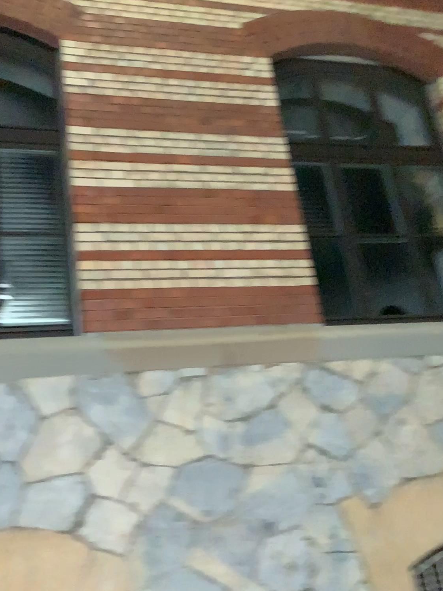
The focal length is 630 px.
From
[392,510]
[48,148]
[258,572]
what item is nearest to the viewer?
[258,572]

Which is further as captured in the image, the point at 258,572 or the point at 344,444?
the point at 344,444

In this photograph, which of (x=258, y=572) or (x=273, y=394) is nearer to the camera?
(x=258, y=572)

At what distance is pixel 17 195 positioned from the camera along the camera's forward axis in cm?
453

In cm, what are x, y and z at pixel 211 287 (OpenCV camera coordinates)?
(-7, -6, 437)

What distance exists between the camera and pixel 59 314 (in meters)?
4.39

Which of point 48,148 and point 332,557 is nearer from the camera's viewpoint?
point 332,557

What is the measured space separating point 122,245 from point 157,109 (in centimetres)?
120

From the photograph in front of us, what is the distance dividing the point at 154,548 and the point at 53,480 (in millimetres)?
678

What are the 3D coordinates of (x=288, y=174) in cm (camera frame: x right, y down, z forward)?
(51, -93, 490)

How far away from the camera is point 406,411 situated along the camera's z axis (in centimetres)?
432

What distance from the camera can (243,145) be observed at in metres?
4.90

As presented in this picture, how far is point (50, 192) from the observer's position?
182 inches

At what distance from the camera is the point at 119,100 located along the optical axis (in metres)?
4.75

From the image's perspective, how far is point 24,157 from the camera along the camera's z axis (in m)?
4.66

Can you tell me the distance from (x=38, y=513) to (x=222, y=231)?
2237 millimetres

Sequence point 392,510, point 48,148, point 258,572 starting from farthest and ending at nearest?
point 48,148
point 392,510
point 258,572

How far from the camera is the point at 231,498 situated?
12.4ft

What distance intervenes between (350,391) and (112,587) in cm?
192

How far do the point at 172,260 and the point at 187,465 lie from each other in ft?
4.57

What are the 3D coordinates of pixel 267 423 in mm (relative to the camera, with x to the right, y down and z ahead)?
(287, 806, 4003)

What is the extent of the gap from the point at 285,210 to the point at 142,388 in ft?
5.88

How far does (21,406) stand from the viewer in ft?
11.9
